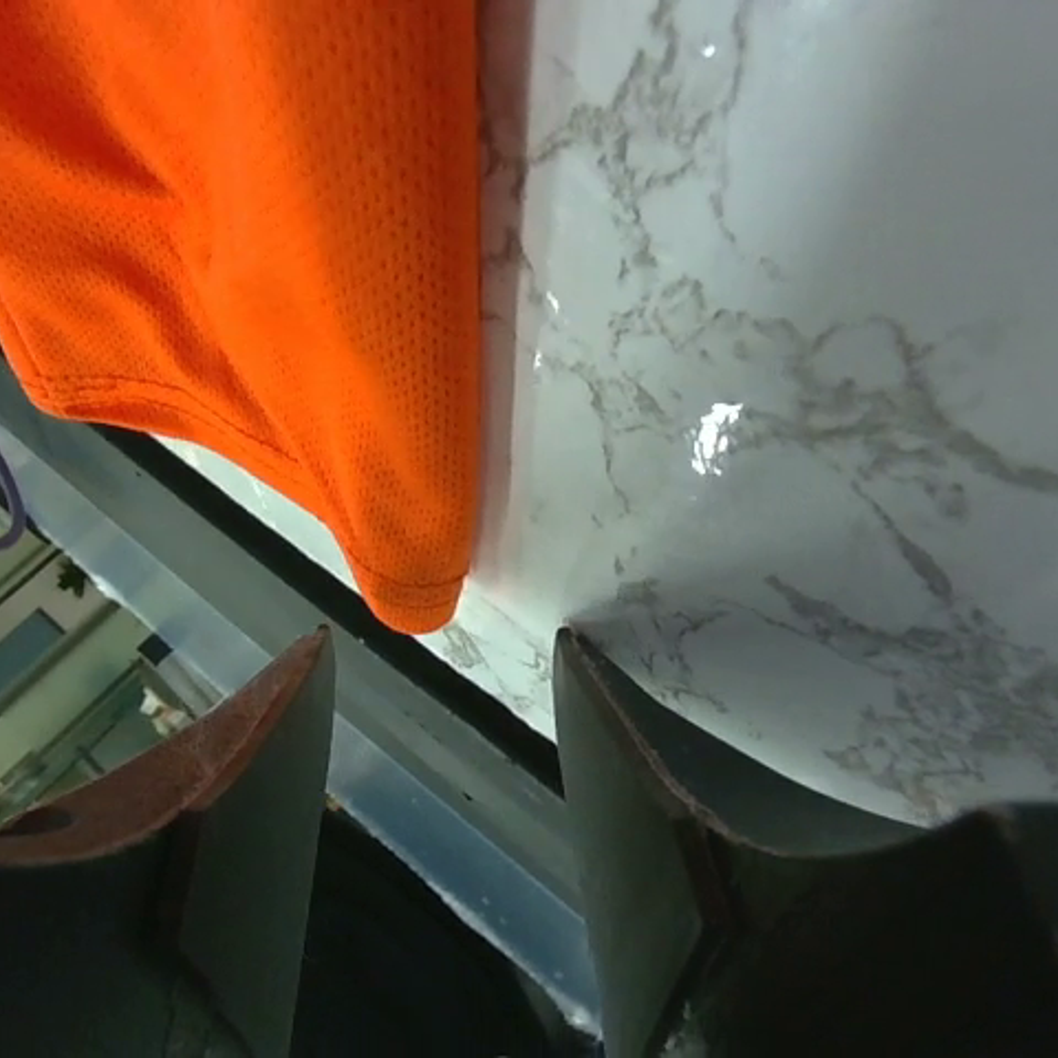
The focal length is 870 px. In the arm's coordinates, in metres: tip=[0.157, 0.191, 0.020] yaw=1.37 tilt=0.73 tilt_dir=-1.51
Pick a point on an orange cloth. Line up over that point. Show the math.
Orange cloth: at (137, 131)
Where the gripper would land: (500, 589)
Offset right in the image: about -0.059 m
Offset up in the image: about 0.070 m
Image right, in the arm's axes = (cos(yaw), sin(yaw)) = (cos(1.37), sin(1.37)) = (0.199, 0.980)
Image up, in the arm's axes = (-sin(yaw), cos(yaw)) = (-0.980, 0.199)
Move = offset right * image right + offset up * image up = -0.059 * (0.199, 0.980) + 0.070 * (-0.980, 0.199) = (-0.080, -0.044) m
Target = tip + move = (0.157, 0.191) + (-0.080, -0.044) = (0.077, 0.147) m
Length of the move = sqrt((-0.080)^2 + (-0.044)^2) = 0.091 m
Already lined up (within 0.02 m)? 0.091 >= 0.02, so no
